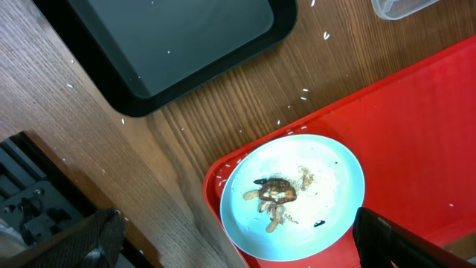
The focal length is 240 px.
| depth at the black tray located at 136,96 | 25.1 cm |
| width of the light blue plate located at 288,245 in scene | 18.3 cm |
